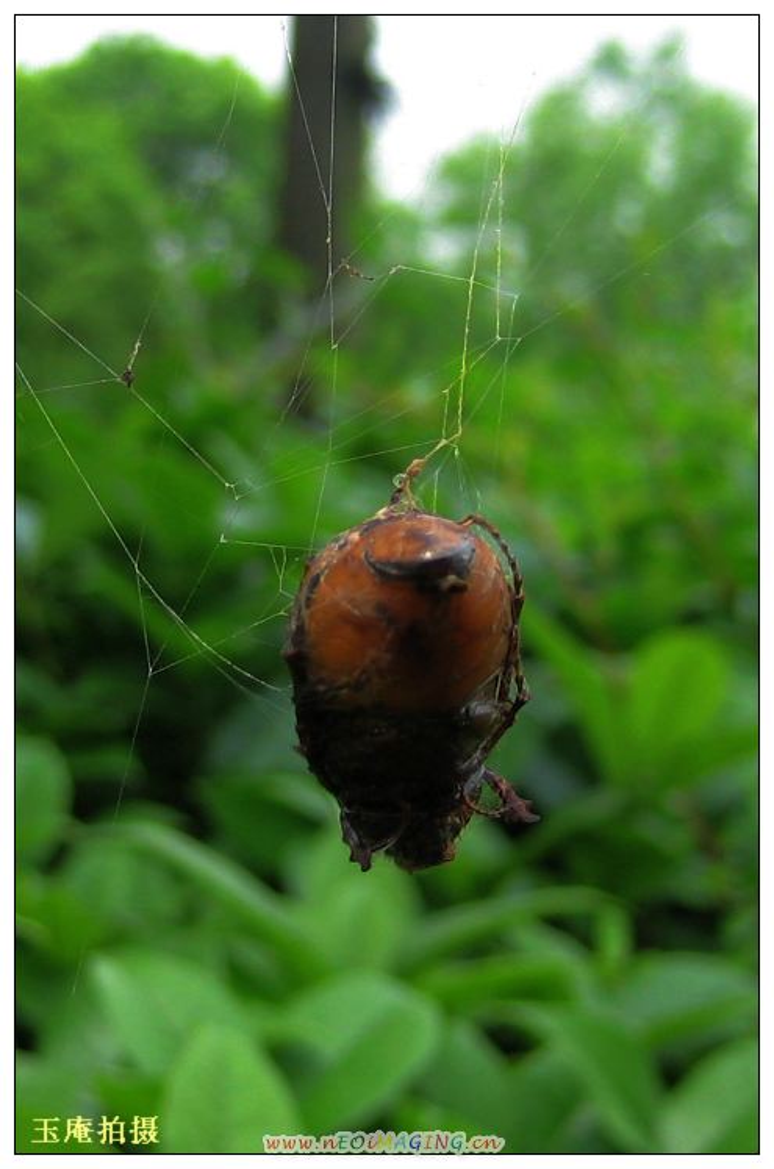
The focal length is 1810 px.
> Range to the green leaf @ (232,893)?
About 0.352 metres.
